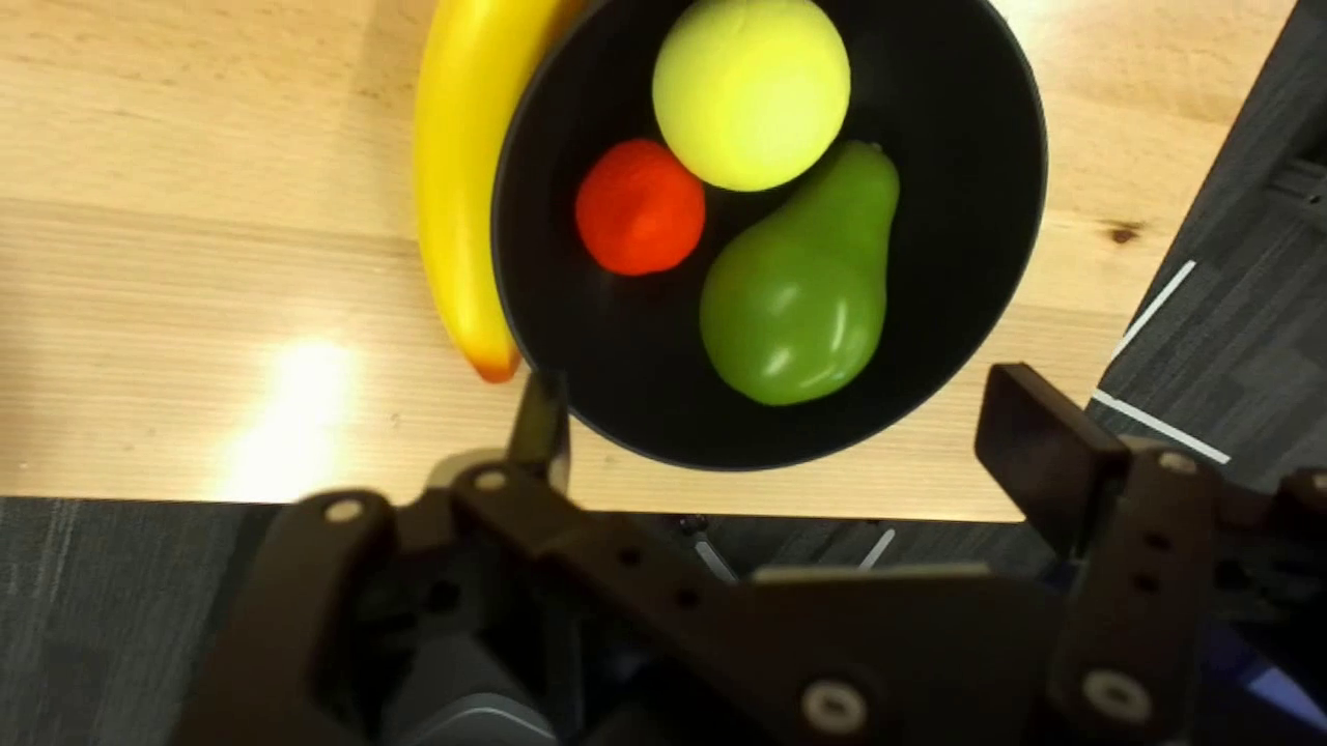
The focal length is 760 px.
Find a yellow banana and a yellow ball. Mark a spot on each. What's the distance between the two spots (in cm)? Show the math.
Yellow banana: pixel (490, 34), depth ≈ 23.6 cm
Yellow ball: pixel (753, 76), depth ≈ 22.2 cm
Gap in the image plane ≈ 8.2 cm
Depth gap = 23.6 − 22.2 = 1.4 cm
Straight-line distance = √(gap in the image plane² + depth gap²) = √(8.2² + 1.4²) = 8.3 cm
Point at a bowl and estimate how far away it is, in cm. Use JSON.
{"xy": [947, 105], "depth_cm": 26.3}
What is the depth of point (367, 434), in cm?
32.9
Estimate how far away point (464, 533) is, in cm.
10.7
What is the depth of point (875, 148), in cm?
28.9
